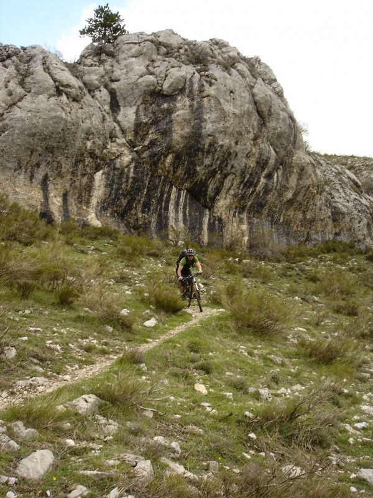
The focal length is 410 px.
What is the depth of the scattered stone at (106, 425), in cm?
439.5
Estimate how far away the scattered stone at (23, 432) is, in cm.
374.8
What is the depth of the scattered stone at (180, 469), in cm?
391.4
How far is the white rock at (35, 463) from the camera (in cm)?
333.2
